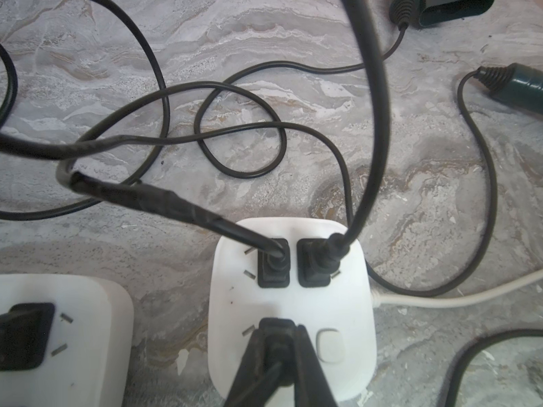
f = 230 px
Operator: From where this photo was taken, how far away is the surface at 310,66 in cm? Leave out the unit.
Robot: 23.5
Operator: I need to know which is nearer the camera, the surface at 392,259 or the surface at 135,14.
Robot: surface at 392,259
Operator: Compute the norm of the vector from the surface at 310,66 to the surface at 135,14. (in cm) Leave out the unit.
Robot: 18.1
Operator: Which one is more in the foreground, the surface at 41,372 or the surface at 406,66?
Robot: surface at 41,372
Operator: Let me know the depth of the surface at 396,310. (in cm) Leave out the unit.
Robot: 16.4
